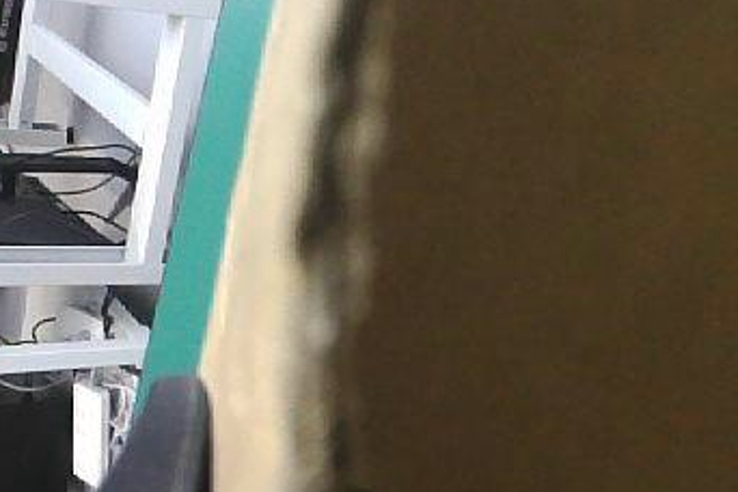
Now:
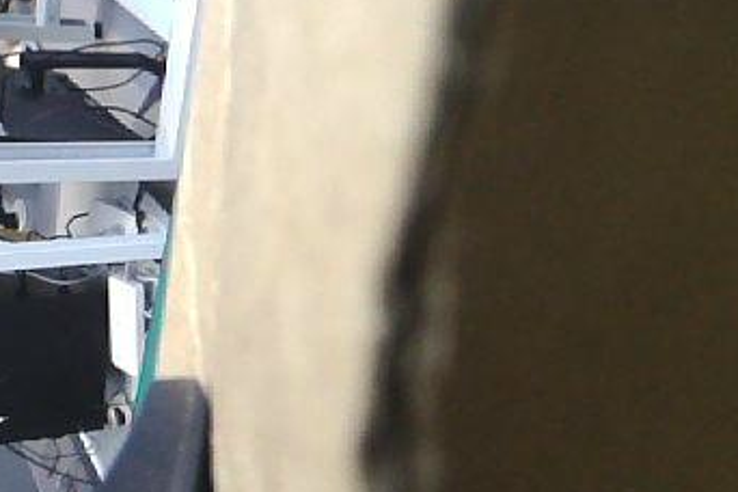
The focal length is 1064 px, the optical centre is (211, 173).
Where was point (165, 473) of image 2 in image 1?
on the gripper
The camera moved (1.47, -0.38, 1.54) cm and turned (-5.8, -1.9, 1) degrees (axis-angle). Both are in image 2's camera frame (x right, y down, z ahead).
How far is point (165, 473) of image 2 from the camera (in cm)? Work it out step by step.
Match in image 1: it moves with the camera, so can't triangulate
Depth by eye ≈ 9.3 cm
